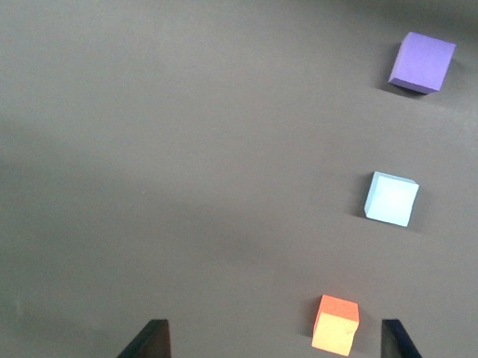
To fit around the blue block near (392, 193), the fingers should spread 61 millimeters.
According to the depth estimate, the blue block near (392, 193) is 496 millimeters from the camera.
